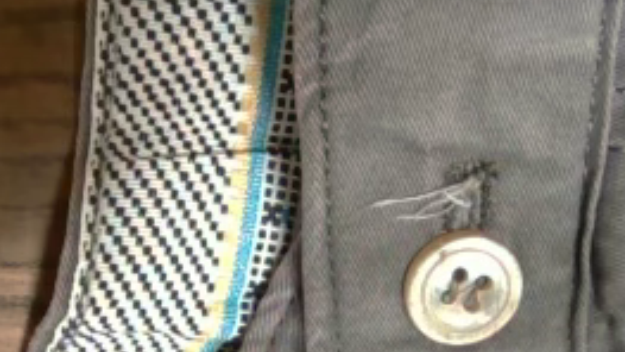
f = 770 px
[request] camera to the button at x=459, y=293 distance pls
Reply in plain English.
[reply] Looking through the camera, the button at x=459, y=293 is about 10.4 cm away.
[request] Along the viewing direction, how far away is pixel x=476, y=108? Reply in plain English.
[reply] The range from the camera to pixel x=476, y=108 is 9.9 cm.
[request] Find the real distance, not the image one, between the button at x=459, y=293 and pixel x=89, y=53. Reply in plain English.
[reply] As the crow flies, the button at x=459, y=293 to pixel x=89, y=53 is 5.6 cm.
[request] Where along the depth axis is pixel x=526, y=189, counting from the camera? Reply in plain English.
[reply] The range from the camera to pixel x=526, y=189 is 10.3 cm.
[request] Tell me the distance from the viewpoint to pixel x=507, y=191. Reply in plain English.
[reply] The image puts pixel x=507, y=191 at a depth of 10.3 cm.
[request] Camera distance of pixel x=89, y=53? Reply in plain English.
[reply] From the look of it, pixel x=89, y=53 is 9.2 cm from the camera.
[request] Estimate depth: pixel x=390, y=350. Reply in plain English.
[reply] Relative to the camera, pixel x=390, y=350 sits at a depth of 10.3 cm.
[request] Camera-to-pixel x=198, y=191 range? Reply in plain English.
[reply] Pixel x=198, y=191 appears at a camera distance of 9.7 cm.
